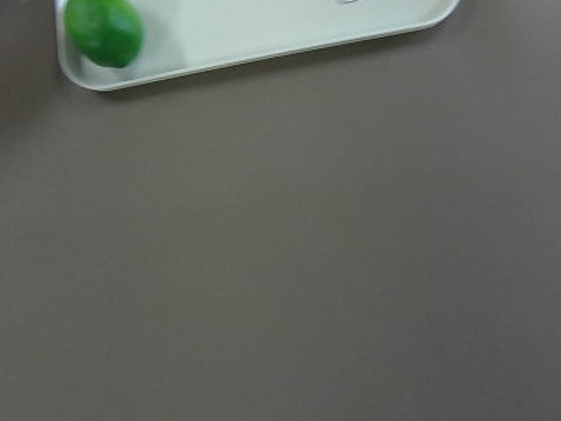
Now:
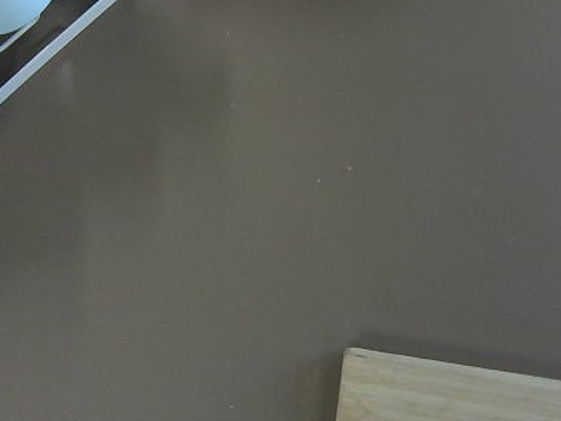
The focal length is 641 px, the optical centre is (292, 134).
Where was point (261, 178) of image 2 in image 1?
out of view
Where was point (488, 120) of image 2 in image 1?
[101, 262]
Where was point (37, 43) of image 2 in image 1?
out of view
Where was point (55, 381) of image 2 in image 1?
out of view
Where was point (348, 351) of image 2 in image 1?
out of view
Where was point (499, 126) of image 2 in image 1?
[111, 266]
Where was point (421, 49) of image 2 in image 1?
[46, 200]
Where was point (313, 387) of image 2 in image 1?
out of view
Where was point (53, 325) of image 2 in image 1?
out of view
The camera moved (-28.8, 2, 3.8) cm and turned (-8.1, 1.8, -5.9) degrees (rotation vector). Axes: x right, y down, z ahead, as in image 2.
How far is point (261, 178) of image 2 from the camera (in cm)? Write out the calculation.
Match in image 1: out of view, so can't triangulate
Depth: about 43.6 cm
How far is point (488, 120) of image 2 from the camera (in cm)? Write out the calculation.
Match in image 1: (101, 262)
Lens distortion: small
Without the rotation = (101, 262) rotated by (8.1, -1.8, 5.9) degrees = (75, 150)
Shift in x = 75 - 488 = -413 px
Pixels from centre = 75 - 292 = -217 px
Depth = (focal length * move right - pixels from centre * move ahead) / shift = (641 * (-28.8) - (-217) * 3.8) / (-413) = (-18460.8 - (-824.6)) / (-413) = -17636.2 / (-413) = 42.7 cm
